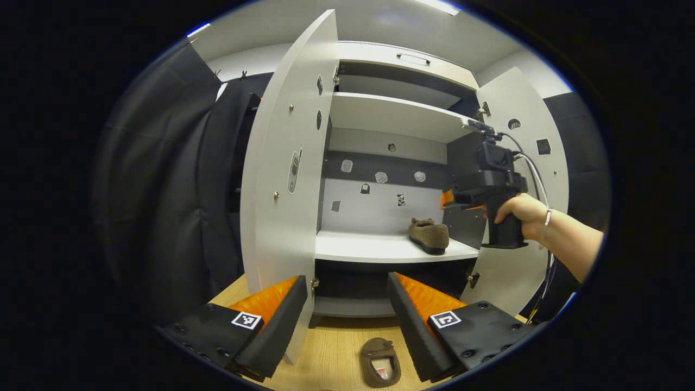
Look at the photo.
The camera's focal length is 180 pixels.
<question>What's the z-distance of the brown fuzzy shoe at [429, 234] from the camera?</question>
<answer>42.4 cm</answer>
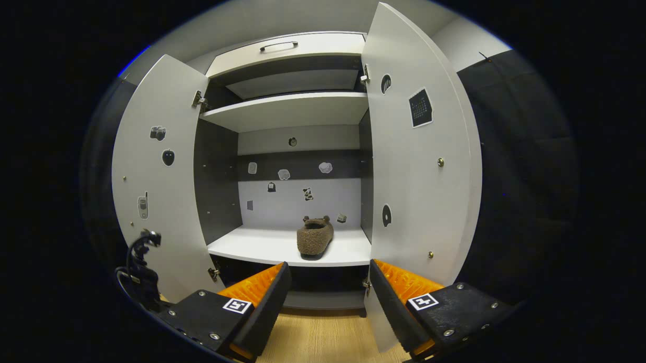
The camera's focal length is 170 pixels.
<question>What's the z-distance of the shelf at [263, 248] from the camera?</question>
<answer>44.5 cm</answer>
